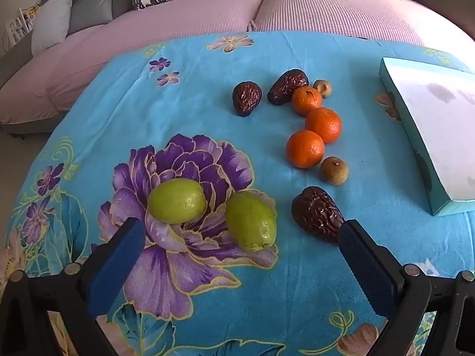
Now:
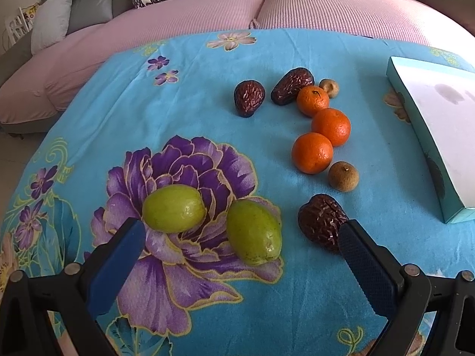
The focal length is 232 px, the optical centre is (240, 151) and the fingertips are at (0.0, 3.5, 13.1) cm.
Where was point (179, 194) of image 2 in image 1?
[182, 187]
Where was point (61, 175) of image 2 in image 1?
[68, 172]
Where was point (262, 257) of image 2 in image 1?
[258, 244]
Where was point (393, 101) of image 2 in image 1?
[384, 100]
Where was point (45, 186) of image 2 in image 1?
[52, 183]
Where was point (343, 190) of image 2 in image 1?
[334, 183]
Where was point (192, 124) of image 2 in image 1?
[193, 123]
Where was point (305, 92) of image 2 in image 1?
[299, 92]
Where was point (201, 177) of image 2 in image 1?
[201, 172]
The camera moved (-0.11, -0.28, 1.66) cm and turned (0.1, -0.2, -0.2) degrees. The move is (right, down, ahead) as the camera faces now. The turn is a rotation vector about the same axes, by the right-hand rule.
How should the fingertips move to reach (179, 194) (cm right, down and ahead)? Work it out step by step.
In image 1: (182, 187)
Lens distortion: small
Corrected for the turn = (182, 187) rotated by (-0.1, 0.2, 0.2) degrees = (183, 187)
Parallax in y = 187 - 194 = -7 px, too small to triangulate
Depth ≈ 17.0 cm
Right of the camera = (x - centre x) · depth / focal length = (179 - 240) · 17.0 / 232 = -4.5 cm
Down from the camera = (y - centre y) · depth / focal length = (194 - 151) · 17.0 / 232 = 3.2 cm
From the fingertips = (right, down, depth) - fingertips = (-4.5, 3.2, 17.0) - (0.0, 3.5, 13.1) = (-4.5, -0.3, 3.9) cm
Is that point where the fingertips would close? no
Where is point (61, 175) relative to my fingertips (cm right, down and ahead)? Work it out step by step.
In image 1: (68, 172)
Lens distortion: too large to triangulate
Depth ≈ 22.6 cm
Right of the camera ≈ -22.2 cm
Down from the camera ≈ 3.0 cm
From the fingertips = (right, down, depth) - fingertips = (-22.2, 3.0, 22.6) - (0.0, 3.5, 13.1) = (-22.2, -0.5, 9.5) cm
Is that point where the fingertips would close? no
